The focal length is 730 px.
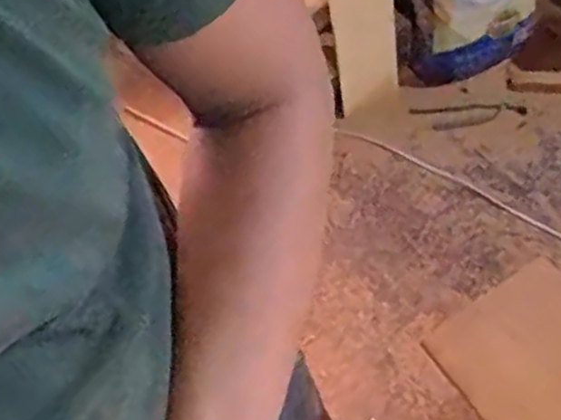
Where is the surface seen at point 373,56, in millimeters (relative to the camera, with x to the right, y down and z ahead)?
(241, -395, 1818)

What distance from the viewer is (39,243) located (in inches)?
9.68

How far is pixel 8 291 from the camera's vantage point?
0.790ft

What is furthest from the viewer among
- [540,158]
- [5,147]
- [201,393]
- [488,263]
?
[540,158]

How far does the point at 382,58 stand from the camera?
1810 mm

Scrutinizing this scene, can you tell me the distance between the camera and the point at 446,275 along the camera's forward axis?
1.542 metres

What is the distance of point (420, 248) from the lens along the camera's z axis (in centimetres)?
159.3

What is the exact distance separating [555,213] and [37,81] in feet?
5.085

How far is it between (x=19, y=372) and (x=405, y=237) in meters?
1.399

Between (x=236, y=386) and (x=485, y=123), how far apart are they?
5.371 feet

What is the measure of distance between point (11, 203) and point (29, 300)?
36mm

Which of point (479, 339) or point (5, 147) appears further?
point (479, 339)

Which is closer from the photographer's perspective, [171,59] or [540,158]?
[171,59]

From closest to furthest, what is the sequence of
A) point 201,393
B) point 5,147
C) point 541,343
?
point 5,147 → point 201,393 → point 541,343

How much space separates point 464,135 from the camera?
184.0cm

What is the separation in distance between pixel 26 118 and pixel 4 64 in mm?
19

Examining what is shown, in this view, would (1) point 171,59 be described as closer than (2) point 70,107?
No

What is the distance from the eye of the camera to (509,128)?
1825mm

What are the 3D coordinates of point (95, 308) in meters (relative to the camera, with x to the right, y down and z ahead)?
(-0.067, 0.035, 0.285)

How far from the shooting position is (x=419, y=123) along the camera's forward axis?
179.2 centimetres

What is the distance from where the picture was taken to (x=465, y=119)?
1885 mm

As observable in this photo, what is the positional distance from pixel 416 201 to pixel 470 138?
0.285 meters

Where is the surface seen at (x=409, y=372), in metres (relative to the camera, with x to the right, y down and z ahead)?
(0.258, 0.315, 1.467)
